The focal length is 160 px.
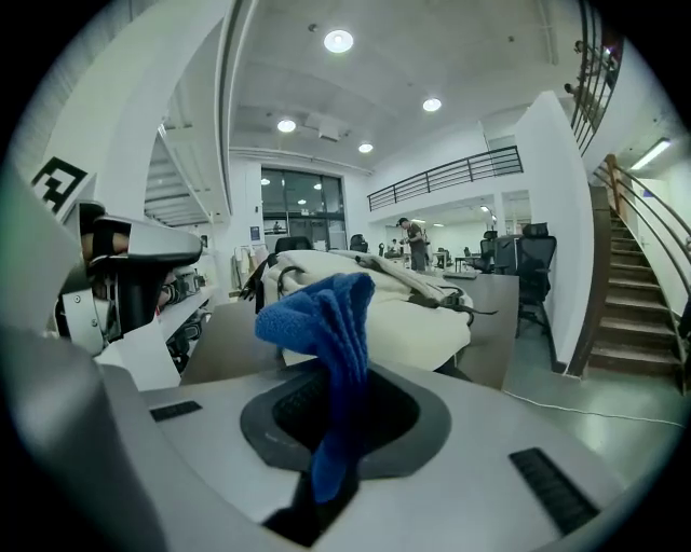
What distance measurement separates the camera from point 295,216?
571.3cm

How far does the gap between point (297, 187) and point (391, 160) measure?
4.092 metres

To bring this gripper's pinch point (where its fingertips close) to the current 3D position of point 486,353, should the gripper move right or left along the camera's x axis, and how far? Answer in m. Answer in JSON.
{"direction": "right", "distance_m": 0.217}

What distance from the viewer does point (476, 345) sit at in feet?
0.708

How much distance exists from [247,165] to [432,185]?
6.342m

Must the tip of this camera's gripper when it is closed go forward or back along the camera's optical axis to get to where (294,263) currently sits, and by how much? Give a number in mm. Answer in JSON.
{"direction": "forward", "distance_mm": 141}

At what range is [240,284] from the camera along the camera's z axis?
181.13 inches

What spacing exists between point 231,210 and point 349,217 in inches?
174.58

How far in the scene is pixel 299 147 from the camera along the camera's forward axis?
487.7 cm

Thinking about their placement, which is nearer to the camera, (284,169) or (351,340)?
(351,340)

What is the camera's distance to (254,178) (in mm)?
4528

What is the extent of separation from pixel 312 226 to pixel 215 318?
20.215 feet

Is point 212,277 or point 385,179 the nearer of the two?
point 212,277

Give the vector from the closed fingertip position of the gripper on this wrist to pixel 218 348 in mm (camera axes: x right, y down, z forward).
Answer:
(-266, 95, 161)

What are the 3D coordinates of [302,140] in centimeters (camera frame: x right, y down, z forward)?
(-171.0, -498.1, 474.7)

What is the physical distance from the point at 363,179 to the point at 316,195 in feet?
8.129

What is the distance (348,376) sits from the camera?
87 mm

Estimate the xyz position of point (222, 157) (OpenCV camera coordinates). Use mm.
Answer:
(-1980, -1870, 1801)

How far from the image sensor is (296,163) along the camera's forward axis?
5.185 meters

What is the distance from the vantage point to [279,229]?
5437 mm

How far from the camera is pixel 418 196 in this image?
5.273m

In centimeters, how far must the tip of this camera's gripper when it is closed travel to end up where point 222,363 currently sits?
26.2

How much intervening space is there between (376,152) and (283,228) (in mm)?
4976

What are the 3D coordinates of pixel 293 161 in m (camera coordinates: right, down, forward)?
(-2.112, -4.336, 5.103)

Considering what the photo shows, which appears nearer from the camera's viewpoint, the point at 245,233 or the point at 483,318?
the point at 483,318

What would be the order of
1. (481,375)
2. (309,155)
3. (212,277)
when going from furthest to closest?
1. (309,155)
2. (212,277)
3. (481,375)

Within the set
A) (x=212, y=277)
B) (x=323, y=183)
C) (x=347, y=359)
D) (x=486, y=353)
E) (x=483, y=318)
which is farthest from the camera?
(x=323, y=183)
